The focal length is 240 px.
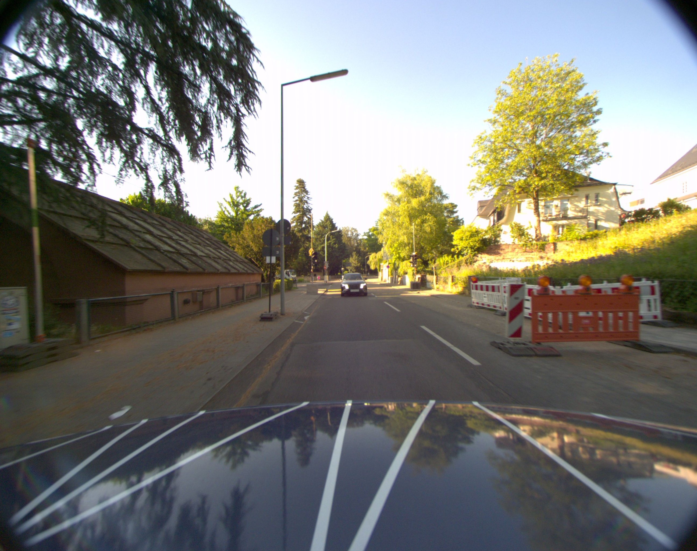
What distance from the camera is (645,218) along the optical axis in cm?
3079

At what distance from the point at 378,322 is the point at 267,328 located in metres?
3.66

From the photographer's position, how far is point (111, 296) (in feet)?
22.3

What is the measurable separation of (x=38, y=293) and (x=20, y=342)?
4.94 meters

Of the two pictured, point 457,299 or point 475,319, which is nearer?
point 475,319

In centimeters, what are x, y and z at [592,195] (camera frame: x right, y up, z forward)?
(2703, 914, 2723)

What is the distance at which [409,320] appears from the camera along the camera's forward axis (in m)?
8.86

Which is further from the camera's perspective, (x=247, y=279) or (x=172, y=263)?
(x=247, y=279)

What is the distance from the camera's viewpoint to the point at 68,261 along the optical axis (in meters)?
6.72

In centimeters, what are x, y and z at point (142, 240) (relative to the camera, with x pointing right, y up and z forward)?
(-807, 147, 951)

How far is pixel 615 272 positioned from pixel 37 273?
18751 millimetres

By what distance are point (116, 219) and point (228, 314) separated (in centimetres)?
597

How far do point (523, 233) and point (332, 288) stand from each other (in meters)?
21.5

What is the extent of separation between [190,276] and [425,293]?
16.1m

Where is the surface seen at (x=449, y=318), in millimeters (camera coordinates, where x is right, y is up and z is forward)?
(3705, -1508, 9111)

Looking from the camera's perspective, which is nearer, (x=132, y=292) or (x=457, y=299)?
(x=132, y=292)

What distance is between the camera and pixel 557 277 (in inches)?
394

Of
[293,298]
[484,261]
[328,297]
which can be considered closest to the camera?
[293,298]

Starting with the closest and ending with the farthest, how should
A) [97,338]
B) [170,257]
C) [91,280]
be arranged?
[97,338], [91,280], [170,257]

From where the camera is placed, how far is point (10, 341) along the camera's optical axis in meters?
3.88

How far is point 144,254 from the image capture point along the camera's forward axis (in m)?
8.66

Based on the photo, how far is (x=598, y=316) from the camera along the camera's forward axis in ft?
15.0

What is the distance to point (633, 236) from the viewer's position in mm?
19201
